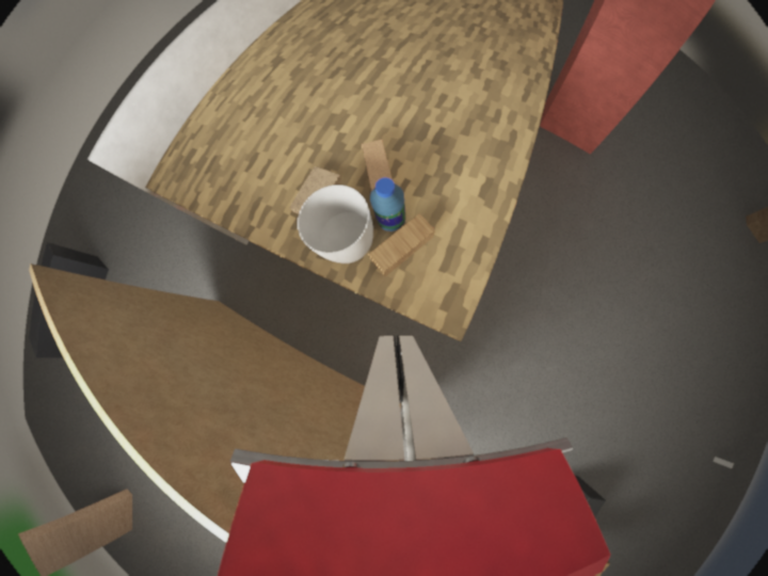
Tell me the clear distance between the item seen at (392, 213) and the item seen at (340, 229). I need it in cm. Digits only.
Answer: 0.8
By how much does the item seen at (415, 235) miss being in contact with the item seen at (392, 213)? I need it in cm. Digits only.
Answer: 1.4
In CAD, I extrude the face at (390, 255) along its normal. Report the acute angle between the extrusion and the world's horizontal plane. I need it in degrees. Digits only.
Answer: 89
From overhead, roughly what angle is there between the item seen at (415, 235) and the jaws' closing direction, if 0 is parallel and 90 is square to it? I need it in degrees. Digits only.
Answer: 39
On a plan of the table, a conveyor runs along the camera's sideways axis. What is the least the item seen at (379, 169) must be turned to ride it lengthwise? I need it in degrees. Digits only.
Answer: 79
